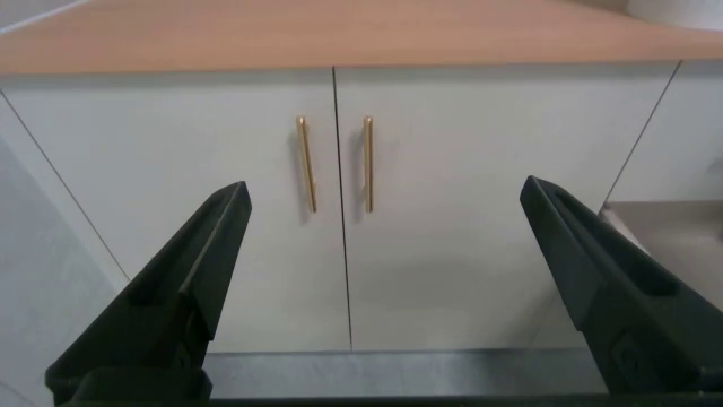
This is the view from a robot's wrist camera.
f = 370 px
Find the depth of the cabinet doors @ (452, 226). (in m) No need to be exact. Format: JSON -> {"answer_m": 0.53}
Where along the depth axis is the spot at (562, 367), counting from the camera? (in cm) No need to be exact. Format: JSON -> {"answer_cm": 84}
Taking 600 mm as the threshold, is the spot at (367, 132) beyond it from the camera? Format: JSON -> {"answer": false}
